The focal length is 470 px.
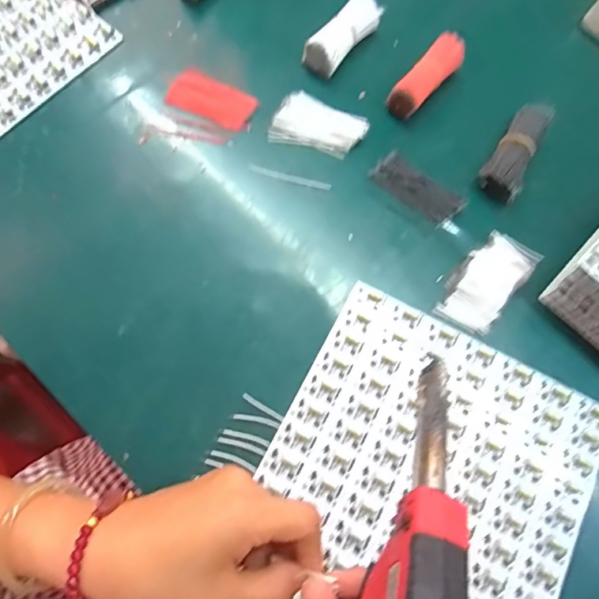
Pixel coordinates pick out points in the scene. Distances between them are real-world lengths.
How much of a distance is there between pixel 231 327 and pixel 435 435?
0.703ft

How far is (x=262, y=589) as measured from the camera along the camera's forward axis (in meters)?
0.24

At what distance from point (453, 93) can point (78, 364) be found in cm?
46.8

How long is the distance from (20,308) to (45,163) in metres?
0.14

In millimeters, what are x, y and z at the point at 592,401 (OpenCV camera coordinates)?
(250, 87, 398)

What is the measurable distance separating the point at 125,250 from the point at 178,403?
0.487 ft

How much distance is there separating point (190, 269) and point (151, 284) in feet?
0.12

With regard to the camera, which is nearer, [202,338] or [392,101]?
[202,338]

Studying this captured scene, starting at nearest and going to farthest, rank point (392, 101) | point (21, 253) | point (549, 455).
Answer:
1. point (549, 455)
2. point (21, 253)
3. point (392, 101)

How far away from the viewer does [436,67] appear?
1.521 feet

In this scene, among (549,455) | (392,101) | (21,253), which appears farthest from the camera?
(392,101)

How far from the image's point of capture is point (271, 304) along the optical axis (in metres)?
0.42

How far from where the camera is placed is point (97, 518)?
0.837 ft

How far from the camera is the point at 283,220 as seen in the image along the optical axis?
1.446ft

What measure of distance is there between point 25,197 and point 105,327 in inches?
5.77

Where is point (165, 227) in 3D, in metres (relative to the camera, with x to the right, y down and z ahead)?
(-0.123, -0.066, 0.428)

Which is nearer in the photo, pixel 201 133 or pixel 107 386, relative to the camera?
pixel 107 386

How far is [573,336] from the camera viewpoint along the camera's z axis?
423 millimetres

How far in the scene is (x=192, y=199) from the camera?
436 mm

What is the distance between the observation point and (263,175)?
451mm

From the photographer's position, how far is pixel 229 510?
0.781 feet

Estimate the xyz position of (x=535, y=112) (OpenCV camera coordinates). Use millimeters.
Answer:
(225, -178, 445)
